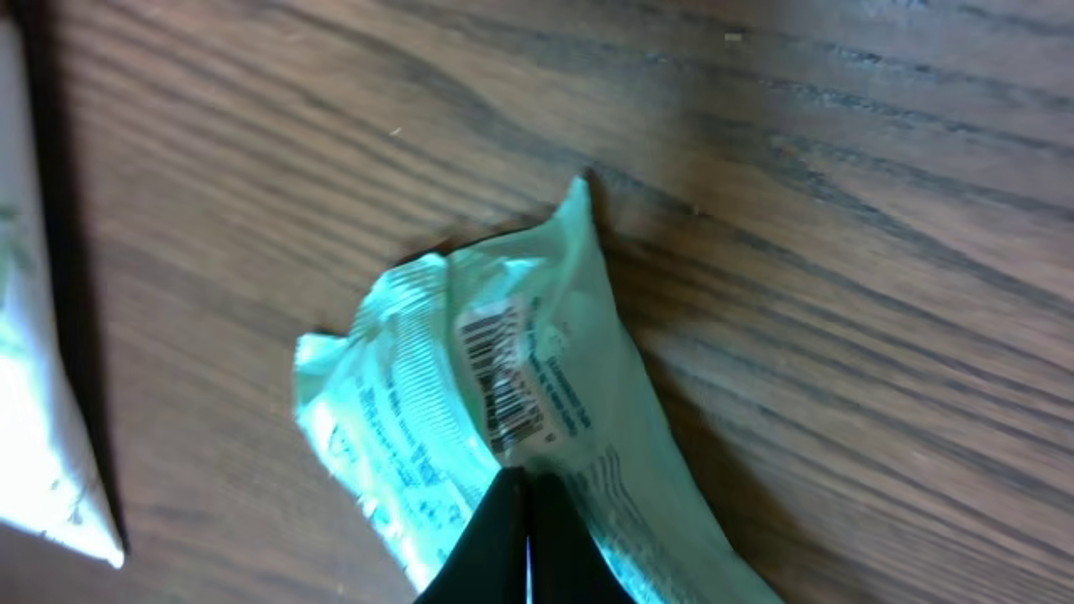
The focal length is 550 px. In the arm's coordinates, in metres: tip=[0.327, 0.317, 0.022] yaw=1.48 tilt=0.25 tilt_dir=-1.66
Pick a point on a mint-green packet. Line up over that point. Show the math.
Mint-green packet: at (482, 376)
Spot straight below the gripper: (564, 406)
Offset right in the picture ~ -0.010 m
Offset up in the picture ~ 0.021 m
Picture right, in the arm's axes = (cos(yaw), sin(yaw)) = (cos(1.48), sin(1.48)) = (0.091, 0.996)
Picture up, in the arm's axes = (-sin(yaw), cos(yaw)) = (-0.996, 0.091)
Move = offset right * picture right + offset up * picture up = -0.010 * (0.091, 0.996) + 0.021 * (-0.996, 0.091) = (-0.022, -0.008) m
New position = tip + move = (0.327, 0.317) + (-0.022, -0.008) = (0.305, 0.309) m
Distance to move = sqrt((-0.022)**2 + (-0.008)**2) = 0.023 m
Lined up already (within 0.02 m)? 0.023 >= 0.02, so no
